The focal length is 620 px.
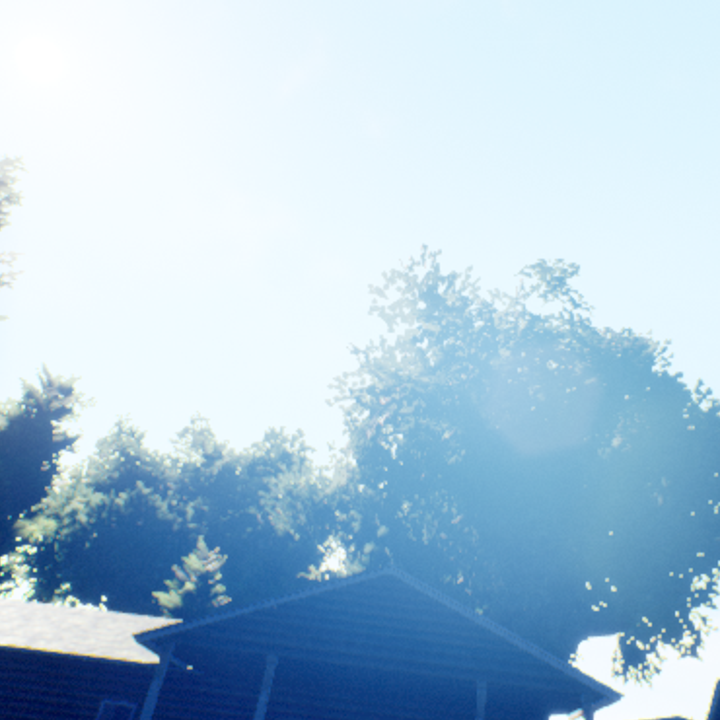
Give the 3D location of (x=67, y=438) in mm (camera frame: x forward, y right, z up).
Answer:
(48402, -20719, -5599)

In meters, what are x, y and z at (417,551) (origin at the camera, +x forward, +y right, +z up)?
(29.21, 2.87, -8.84)

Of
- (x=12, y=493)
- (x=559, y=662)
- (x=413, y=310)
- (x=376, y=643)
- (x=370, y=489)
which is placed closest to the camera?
(x=559, y=662)

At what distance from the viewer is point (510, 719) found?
18.8 m

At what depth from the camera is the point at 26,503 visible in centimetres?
4628

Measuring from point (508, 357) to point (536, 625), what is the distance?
1331cm

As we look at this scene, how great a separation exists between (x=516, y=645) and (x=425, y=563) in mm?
14762

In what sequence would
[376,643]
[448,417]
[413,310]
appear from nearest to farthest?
[376,643] → [448,417] → [413,310]

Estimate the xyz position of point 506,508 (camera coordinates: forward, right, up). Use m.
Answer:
(30.74, 7.50, -7.39)

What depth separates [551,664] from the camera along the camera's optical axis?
14.5 m

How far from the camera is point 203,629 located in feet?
52.5

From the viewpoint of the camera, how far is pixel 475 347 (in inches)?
1313

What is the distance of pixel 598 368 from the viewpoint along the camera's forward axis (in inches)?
1340

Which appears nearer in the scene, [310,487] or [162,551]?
[310,487]

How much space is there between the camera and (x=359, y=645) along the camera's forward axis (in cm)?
1555

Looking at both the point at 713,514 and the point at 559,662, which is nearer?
the point at 559,662

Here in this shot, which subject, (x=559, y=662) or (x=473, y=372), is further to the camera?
(x=473, y=372)

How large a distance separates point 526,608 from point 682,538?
10011mm

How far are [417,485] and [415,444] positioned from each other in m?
2.01

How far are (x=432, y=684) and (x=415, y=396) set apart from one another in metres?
14.8

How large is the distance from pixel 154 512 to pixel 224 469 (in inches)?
521

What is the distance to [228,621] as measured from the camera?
16046mm

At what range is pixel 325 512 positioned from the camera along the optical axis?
115 ft
